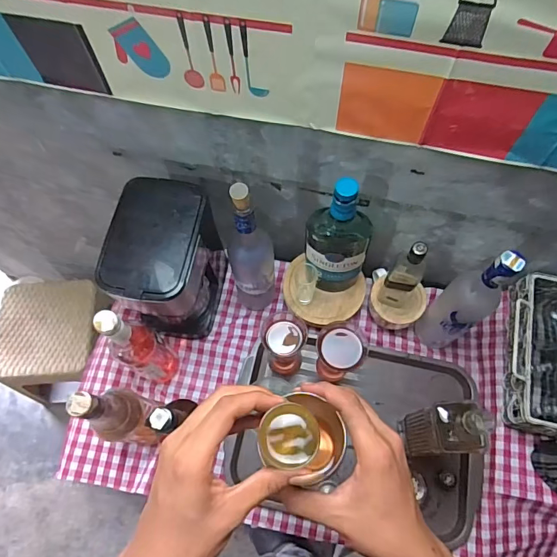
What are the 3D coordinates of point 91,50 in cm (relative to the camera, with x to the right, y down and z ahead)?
(-23.8, -28.9, 54.5)

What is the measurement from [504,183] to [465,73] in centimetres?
19.2

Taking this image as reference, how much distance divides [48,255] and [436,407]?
48.68 inches

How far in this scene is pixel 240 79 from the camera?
0.526 m

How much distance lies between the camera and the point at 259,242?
0.676 metres

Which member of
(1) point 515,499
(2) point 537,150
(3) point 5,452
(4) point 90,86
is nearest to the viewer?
(2) point 537,150

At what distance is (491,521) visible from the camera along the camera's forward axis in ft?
2.295

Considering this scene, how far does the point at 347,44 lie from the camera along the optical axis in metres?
0.448

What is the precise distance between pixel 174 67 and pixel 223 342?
0.497 m

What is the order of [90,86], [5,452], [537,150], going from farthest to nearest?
[5,452] → [90,86] → [537,150]

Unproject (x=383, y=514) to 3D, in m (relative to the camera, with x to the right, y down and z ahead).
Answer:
(0.082, 0.183, 0.334)

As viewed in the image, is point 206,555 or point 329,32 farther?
point 329,32

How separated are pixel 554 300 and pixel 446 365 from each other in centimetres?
22.0

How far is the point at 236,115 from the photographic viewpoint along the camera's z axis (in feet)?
1.907

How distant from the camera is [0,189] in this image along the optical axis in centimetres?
104.5

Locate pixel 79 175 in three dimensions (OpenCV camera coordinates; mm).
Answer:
(-397, -205, 857)

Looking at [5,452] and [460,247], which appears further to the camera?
[5,452]

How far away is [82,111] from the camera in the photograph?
66.6 cm

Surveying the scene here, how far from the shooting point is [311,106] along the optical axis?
0.539m

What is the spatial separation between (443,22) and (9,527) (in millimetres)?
1731

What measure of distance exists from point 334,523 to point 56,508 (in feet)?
4.570

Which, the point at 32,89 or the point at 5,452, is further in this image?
the point at 5,452

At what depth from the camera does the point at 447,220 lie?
2.260ft
